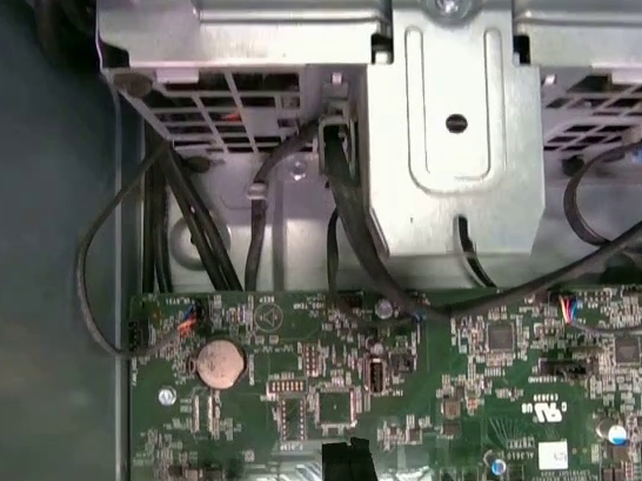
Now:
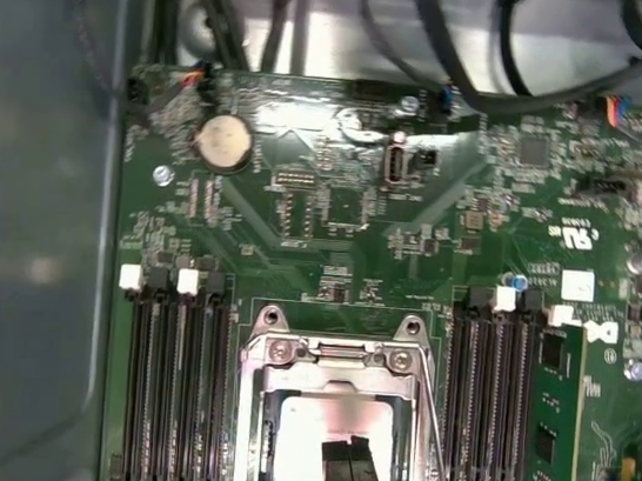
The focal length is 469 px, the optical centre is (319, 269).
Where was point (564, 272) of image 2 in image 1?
[540, 444]
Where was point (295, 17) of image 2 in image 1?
[274, 224]
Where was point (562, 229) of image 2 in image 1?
[534, 406]
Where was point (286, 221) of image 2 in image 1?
[282, 427]
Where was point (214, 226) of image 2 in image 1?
[217, 438]
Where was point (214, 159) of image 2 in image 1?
[213, 382]
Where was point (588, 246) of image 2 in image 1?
[558, 418]
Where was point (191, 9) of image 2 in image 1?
[177, 226]
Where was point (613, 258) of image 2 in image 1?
[582, 426]
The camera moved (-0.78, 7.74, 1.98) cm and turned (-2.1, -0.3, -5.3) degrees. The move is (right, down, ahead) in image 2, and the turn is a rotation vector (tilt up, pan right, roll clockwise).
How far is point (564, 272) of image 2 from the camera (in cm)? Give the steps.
Same point in image 1: (540, 444)
Lens distortion: small
Corrected for the turn = (540, 444) rotated by (2.1, 0.3, 5.3) degrees = (524, 445)
Disparity in y = 445 - 272 = 173 px
Pixels from centre = 445 - 269 = 176 px
Depth = (focal length * move down - pixels from centre * move ahead) / disparity = (469 * 7.74 - 176 * 1.98) / 173 = (3630.06 - 348.48) / 173 = 3281.58 / 173 = 19.0 cm
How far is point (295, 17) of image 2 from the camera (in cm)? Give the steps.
Same point in image 1: (274, 224)
Lens distortion: small
Corrected for the turn = (274, 224) rotated by (2.1, 0.3, 5.3) degrees = (281, 203)
Disparity in y = 203 - 17 = 186 px
Pixels from centre = 203 - 269 = -66 px
Depth = (focal length * move down - pixels from centre * move ahead) / disparity = (469 * 7.74 - (-66) * 1.98) / 186 = (3630.06 - (-130.68)) / 186 = 3760.74 / 186 = 20.2 cm
